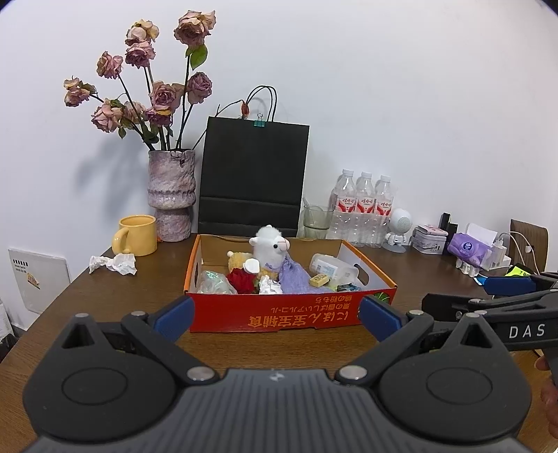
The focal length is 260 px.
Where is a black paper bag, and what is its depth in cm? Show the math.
Position in the image: (253, 178)
Edges: (201, 174), (303, 183)
Span in pixels = sqrt((303 - 201)**2 + (183 - 174)**2) = 102 px
Physical span ~ 25.2 cm
Depth = focal length * physical span / span in pixels = 260 * 25.2 / 102 = 64.2 cm
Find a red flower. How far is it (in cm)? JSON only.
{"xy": [241, 281], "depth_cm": 43.1}
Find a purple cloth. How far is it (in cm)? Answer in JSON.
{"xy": [293, 279], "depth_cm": 42.9}
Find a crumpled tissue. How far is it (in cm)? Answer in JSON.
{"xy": [113, 263], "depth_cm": 47.2}
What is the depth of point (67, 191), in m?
0.674
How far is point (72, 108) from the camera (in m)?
0.590
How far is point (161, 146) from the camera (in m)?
0.563
